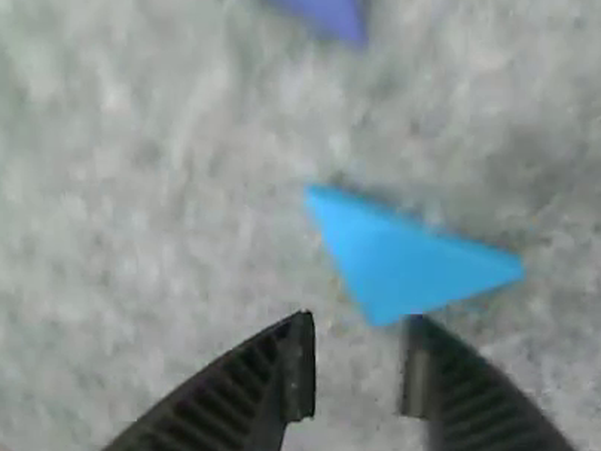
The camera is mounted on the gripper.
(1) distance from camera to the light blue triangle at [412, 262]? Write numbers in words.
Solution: Fourteen centimetres
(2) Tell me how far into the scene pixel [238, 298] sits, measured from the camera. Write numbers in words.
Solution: Fifteen centimetres
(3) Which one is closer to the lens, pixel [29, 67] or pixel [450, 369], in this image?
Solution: Pixel [450, 369]
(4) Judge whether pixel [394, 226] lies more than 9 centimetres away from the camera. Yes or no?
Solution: Yes
